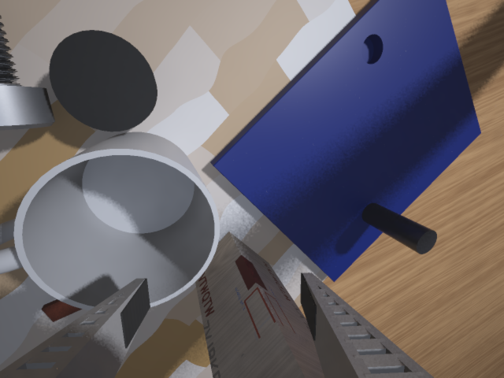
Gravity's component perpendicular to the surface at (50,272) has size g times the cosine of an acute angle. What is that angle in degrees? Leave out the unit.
90
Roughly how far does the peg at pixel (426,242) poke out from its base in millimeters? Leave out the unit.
56
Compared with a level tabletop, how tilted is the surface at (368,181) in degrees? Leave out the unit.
0
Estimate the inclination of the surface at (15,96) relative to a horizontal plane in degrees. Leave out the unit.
42
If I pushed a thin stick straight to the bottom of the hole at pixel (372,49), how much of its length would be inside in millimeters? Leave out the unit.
9
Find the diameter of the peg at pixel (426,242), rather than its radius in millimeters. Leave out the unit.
21
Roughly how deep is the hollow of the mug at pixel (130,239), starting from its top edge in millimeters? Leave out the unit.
70
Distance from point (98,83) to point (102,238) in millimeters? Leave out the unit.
91
